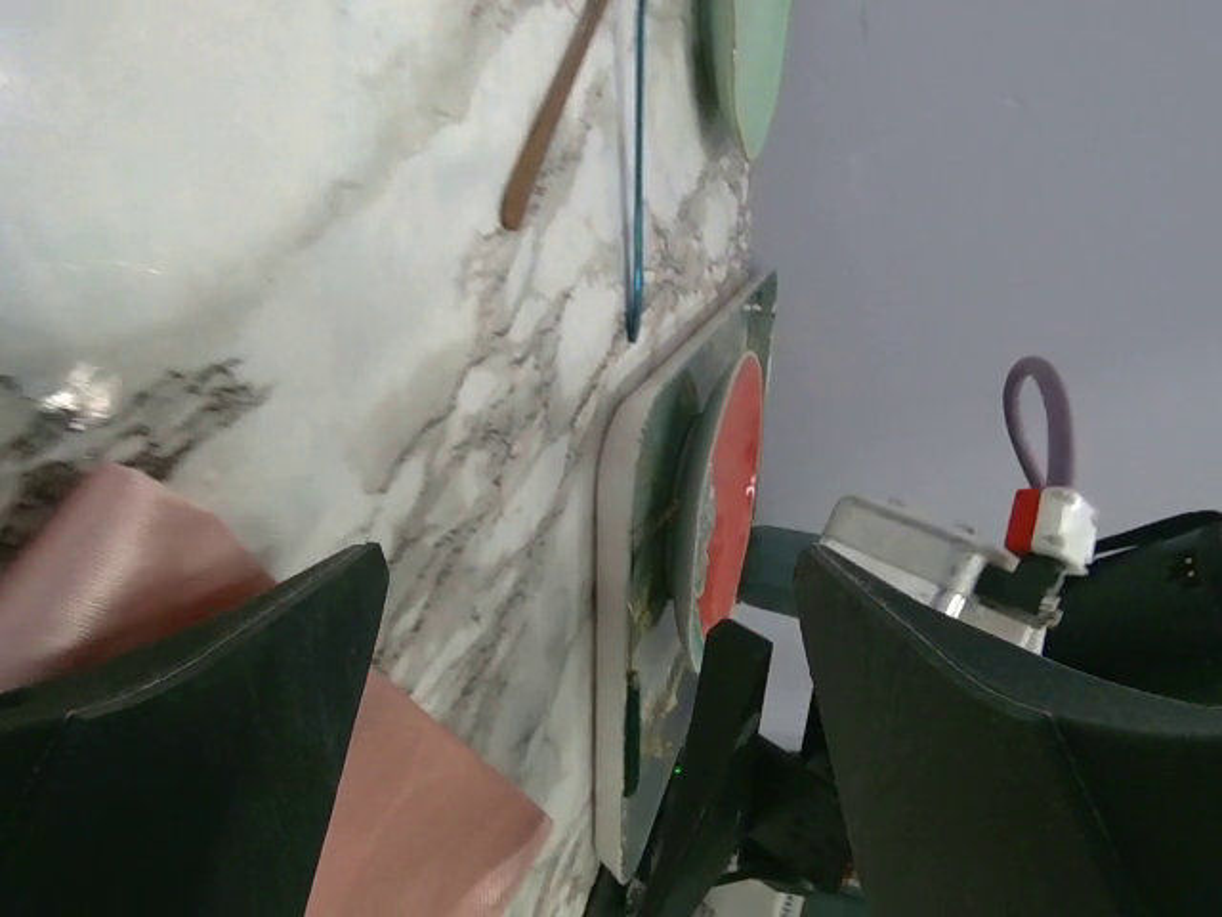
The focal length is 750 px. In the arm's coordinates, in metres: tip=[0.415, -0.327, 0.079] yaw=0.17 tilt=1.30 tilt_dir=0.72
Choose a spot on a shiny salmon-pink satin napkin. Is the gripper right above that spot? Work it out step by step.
Shiny salmon-pink satin napkin: pixel (430, 835)
Spot straight below the gripper: (337, 524)
Gap right in the image ≈ 0.016 m
Gap up in the image ≈ -0.105 m
Image right, in the arm's axes = (cos(yaw), sin(yaw)) = (cos(0.17), sin(0.17)) = (0.986, 0.169)
Image up, in the arm's axes = (-sin(yaw), cos(yaw)) = (-0.169, 0.986)
Move = gap right * image right + gap up * image up = 0.016 * (0.986, 0.169) + (-0.105) * (-0.169, 0.986) = (0.034, -0.101) m
New position = tip + move = (0.415, -0.327) + (0.034, -0.101) = (0.449, -0.428) m
Distance to move = sqrt(0.034^2 + (-0.101)^2) = 0.107 m
Lined up (within 0.02 m)? 0.107 >= 0.02, so no
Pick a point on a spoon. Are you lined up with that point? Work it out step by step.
Spoon: pixel (527, 167)
Spot straight below the gripper: (337, 524)
Gap right in the image ≈ 0.099 m
Gap up in the image ≈ 0.077 m
Image right, in the arm's axes = (cos(yaw), sin(yaw)) = (cos(0.17), sin(0.17)) = (0.986, 0.169)
Image up, in the arm's axes = (-sin(yaw), cos(yaw)) = (-0.169, 0.986)
Move = gap right * image right + gap up * image up = 0.099 * (0.986, 0.169) + 0.077 * (-0.169, 0.986) = (0.085, 0.093) m
New position = tip + move = (0.415, -0.327) + (0.085, 0.093) = (0.500, -0.234) m
Distance to move = sqrt(0.085^2 + 0.093^2) = 0.126 m
Lined up (within 0.02 m)? 0.126 >= 0.02, so no
